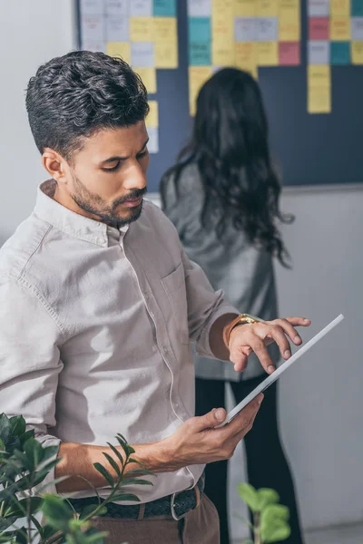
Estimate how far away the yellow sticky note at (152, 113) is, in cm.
259.2
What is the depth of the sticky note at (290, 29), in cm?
268.8
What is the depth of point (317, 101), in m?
2.750
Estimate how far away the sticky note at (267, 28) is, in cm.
265.7
